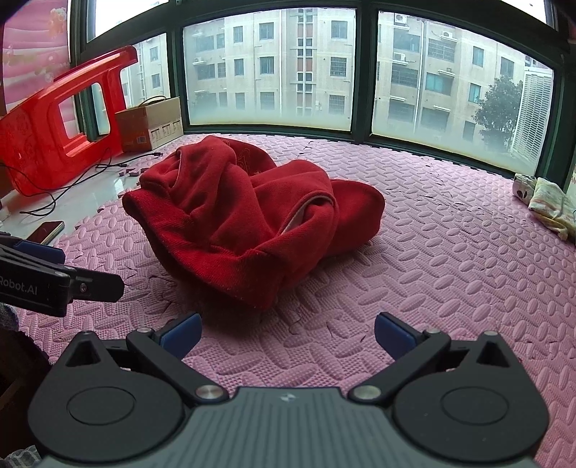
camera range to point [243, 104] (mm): 763
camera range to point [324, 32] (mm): 553
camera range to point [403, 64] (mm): 542
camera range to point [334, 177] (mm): 459
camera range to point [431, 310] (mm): 215
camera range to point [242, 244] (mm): 213
